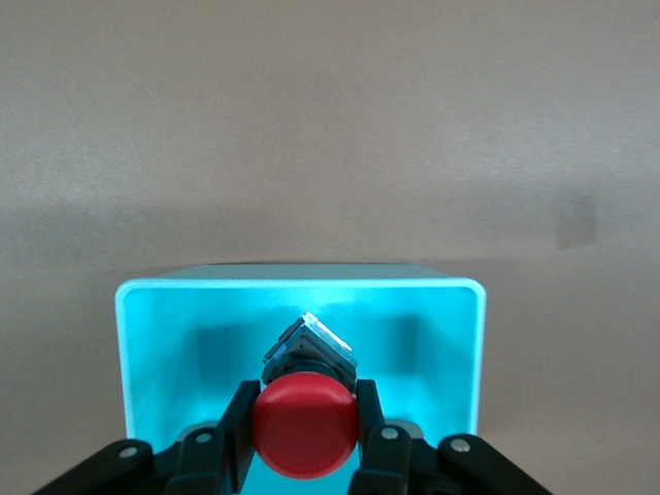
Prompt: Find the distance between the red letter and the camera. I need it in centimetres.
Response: red letter not found

